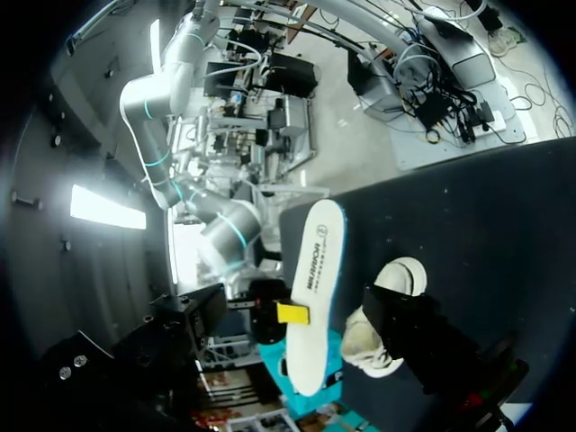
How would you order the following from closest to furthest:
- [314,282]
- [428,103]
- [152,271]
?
1. [314,282]
2. [428,103]
3. [152,271]

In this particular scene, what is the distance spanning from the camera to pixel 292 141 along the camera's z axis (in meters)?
2.136

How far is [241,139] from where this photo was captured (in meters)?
3.627

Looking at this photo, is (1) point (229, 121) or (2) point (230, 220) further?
(1) point (229, 121)

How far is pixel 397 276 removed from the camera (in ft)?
0.852

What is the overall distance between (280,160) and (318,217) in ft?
8.143

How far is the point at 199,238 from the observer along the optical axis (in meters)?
0.389

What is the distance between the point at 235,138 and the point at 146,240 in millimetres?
3684

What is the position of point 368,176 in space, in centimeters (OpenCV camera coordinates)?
(53.2, -31.8, 125.1)

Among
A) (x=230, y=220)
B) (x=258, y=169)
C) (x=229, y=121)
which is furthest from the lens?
(x=258, y=169)

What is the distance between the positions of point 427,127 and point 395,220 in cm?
79.6

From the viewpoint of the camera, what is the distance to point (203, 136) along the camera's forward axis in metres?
1.550

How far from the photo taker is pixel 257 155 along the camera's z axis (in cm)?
317.5

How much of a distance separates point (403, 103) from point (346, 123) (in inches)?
28.26

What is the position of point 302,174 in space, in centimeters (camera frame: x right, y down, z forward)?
(10.8, -54.1, 212.2)

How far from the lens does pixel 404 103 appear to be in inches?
28.03

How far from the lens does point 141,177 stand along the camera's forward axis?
3.534 m

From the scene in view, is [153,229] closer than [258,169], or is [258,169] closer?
[258,169]

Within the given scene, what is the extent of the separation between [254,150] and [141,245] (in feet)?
12.334

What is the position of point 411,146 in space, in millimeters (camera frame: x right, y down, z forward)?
(646, -412, 835)

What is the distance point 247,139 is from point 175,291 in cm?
461.6

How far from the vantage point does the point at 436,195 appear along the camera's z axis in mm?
227

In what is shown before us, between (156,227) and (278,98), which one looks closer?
(278,98)
